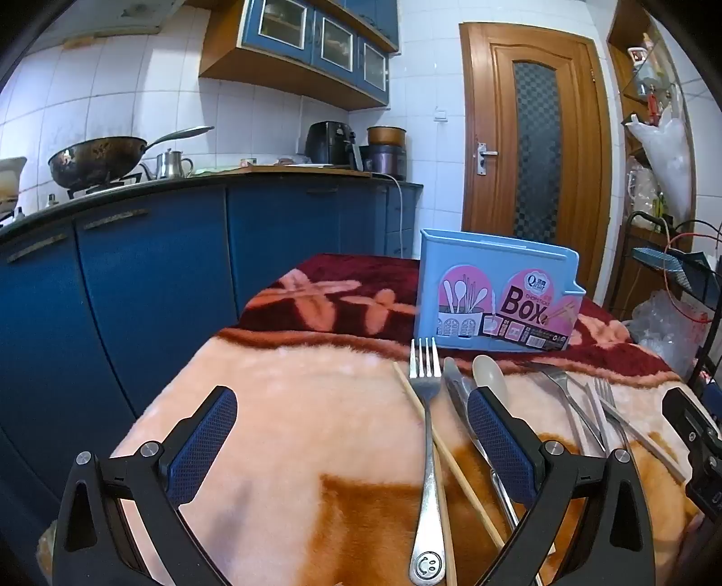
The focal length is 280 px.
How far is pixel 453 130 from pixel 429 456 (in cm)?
167.2

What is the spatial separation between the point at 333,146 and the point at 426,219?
0.734 m

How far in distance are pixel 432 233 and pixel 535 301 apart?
12.8 centimetres

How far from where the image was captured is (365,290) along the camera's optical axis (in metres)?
0.391

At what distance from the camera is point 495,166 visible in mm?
1181

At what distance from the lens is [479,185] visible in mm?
1261

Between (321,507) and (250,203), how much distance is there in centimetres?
71.3

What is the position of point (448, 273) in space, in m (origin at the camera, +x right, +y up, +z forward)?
(0.082, 0.031, 0.236)

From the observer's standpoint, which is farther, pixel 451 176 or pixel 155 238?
pixel 451 176

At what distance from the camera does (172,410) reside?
168 millimetres

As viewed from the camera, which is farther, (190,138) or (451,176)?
(451,176)

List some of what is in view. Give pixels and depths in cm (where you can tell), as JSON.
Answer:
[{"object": "knife", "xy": [455, 382], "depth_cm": 20.0}, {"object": "wok", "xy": [97, 160]}, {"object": "wooden chopstick", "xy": [445, 451], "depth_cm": 14.8}, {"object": "beige spoon", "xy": [490, 374], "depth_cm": 19.8}]

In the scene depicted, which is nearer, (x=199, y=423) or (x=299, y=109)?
(x=199, y=423)

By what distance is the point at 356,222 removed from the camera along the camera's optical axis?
1106 mm

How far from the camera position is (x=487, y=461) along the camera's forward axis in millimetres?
136

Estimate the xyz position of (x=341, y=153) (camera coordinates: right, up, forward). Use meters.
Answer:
(-0.064, 0.722, 1.153)

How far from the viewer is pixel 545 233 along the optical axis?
47.09 inches

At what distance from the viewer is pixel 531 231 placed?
48.50 inches
